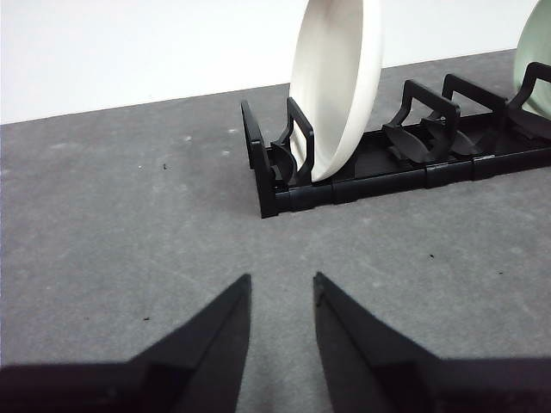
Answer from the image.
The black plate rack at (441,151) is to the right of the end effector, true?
yes
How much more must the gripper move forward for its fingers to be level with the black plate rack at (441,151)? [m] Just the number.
0.255
